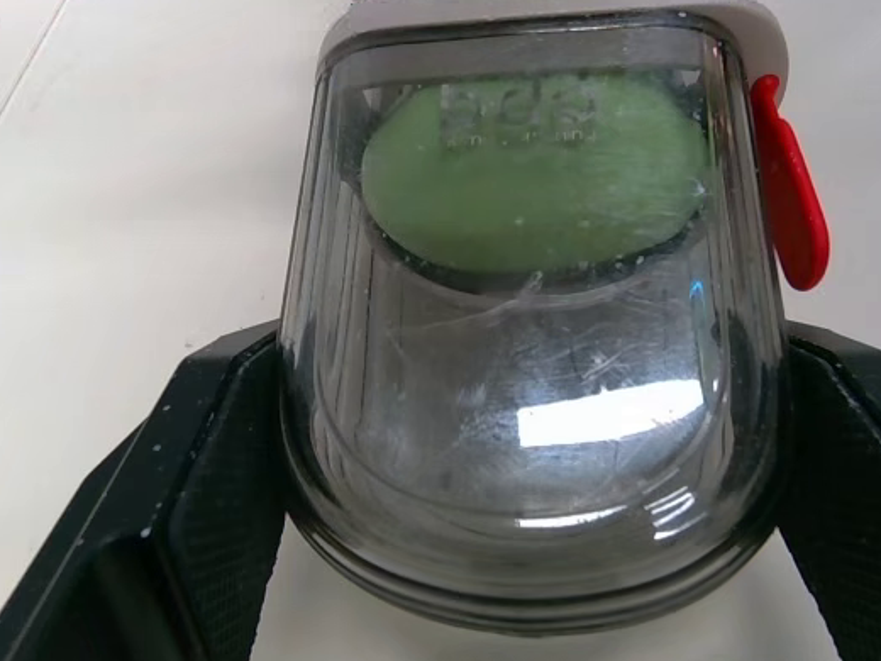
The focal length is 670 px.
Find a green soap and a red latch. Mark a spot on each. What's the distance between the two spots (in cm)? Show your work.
Green soap: pixel (551, 173), depth ≈ 8.4 cm
Red latch: pixel (795, 216), depth ≈ 9.3 cm
Offset across the image ≈ 3.6 cm
Depth offset = 9.3 - 8.4 = 0.9 cm
Straight-line distance = sqrt(offset across the image^2 + depth offset^2) = sqrt(3.6^2 + 0.9^2) = 3.7 cm
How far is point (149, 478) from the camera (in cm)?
6.0
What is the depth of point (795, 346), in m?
0.08
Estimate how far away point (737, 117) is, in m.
0.09
